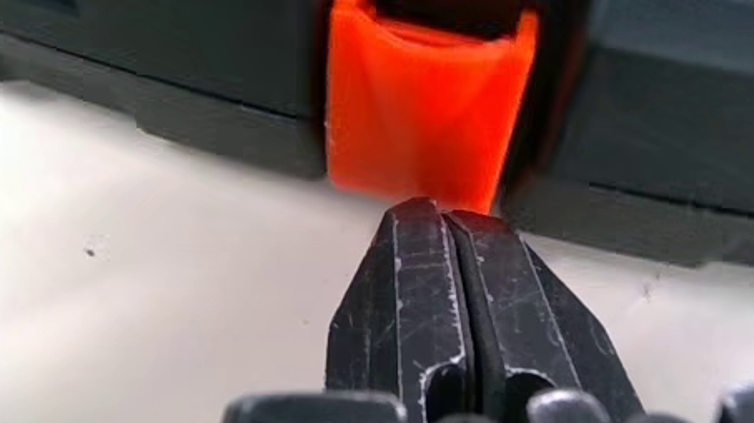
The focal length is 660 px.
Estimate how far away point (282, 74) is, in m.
0.099
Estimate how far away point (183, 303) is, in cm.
12.1
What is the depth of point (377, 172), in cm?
10.4
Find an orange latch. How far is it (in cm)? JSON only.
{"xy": [423, 99], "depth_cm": 9.0}
